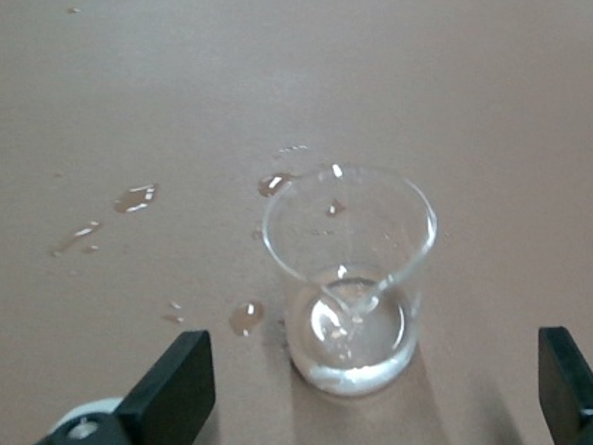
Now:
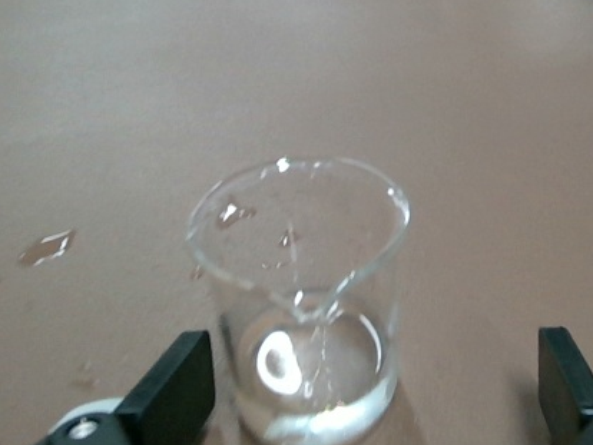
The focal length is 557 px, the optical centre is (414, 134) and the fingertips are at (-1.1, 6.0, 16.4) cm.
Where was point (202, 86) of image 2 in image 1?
[262, 48]
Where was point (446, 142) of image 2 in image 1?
[482, 126]
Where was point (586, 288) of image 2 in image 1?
[591, 283]
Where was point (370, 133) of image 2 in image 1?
[413, 112]
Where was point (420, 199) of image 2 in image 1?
[453, 184]
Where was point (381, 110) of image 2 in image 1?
[425, 89]
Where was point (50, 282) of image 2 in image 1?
[141, 229]
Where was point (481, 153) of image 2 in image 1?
[514, 141]
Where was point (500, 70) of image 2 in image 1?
[540, 52]
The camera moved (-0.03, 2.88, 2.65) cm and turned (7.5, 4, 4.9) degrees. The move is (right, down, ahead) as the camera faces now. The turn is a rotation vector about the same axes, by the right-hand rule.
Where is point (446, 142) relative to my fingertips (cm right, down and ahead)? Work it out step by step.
Match in image 1: (482, 126)
Lens distortion: small
Without the rotation = (482, 126) rotated by (-7.5, -4, -4.9) degrees = (445, 195)
Disparity in y = 195 − 142 = 53 px
Pixels from centre = 195 − 134 = 61 px
Depth = (focal length × move down − pixels from centre × move ahead) ÷ disparity = (557 × 2.88 − 61 × 2.65) ÷ 53 = (1604.16 − 161.65) ÷ 53 = 1442.51 ÷ 53 = 27.2 cm
Right of the camera = (x − centre x) × depth ÷ focal length = (446 − 414) × 27.2 ÷ 557 = 1.6 cm
Down from the camera = (y − centre y) × depth ÷ focal length = (142 − 134) × 27.2 ÷ 557 = 0.4 cm
Offset = (right, down, depth) − fingertips = (1.6, 0.4, 27.2) − (-1.1, 6.0, 16.4) = (2.7, -5.6, 10.8) cm
Would the fingertips close on that exact spot? no
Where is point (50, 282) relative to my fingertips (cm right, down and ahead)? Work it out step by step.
Match in image 1: (141, 229)
Lens distortion: small
Without the rotation = (141, 229) rotated by (-7.5, -4, -4.9) degrees = (93, 338)
Disparity in y = 338 − 282 = 56 px
Pixels from centre = 338 − 134 = 204 px
Depth = (focal length × move down − pixels from centre × move ahead) ÷ disparity = (557 × 2.88 − 204 × 2.65) ÷ 56 = (1604.16 − 540.6) ÷ 56 = 1063.56 ÷ 56 = 19.0 cm
Right of the camera ≈ -12.6 cm
Down from the camera ≈ 5.1 cm
Offset = (right, down, depth) − fingertips = (-12.6, 5.1, 19.0) − (-1.1, 6.0, 16.4) = (-11.5, -0.9, 2.6) cm
Would the fingertips close on that exact spot? no
